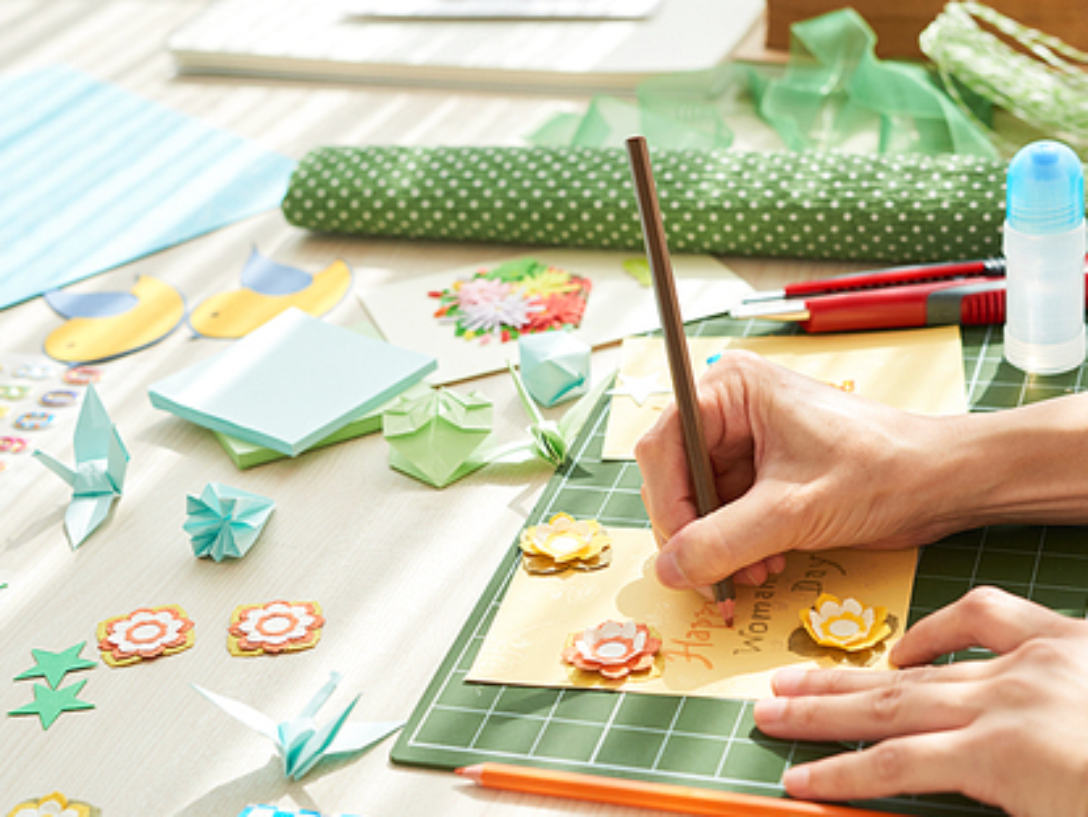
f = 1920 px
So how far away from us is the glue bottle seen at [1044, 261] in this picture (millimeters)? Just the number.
757

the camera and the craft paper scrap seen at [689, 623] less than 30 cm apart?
no

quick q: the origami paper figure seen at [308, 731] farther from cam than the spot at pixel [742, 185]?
no

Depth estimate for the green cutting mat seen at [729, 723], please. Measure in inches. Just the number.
24.6

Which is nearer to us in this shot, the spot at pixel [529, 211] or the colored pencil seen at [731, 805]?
colored pencil seen at [731, 805]

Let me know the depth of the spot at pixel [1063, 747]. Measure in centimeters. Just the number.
56.6

